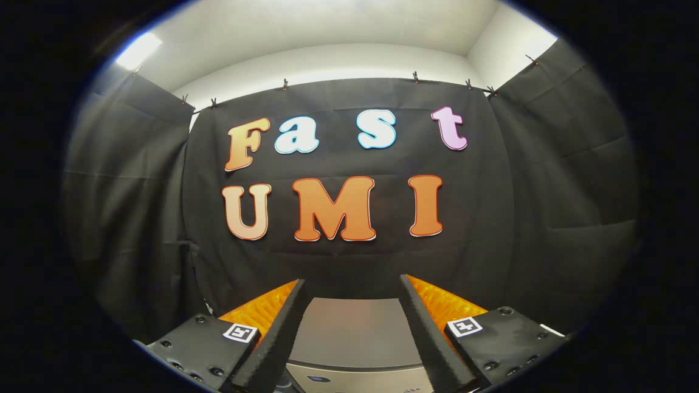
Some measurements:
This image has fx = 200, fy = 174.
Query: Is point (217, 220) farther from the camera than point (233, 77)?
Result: No
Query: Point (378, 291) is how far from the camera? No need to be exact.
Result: 33 inches
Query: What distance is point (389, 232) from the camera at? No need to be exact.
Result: 34 inches
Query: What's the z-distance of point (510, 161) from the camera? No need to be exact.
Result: 36 inches
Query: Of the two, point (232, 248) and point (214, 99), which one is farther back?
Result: Point (214, 99)
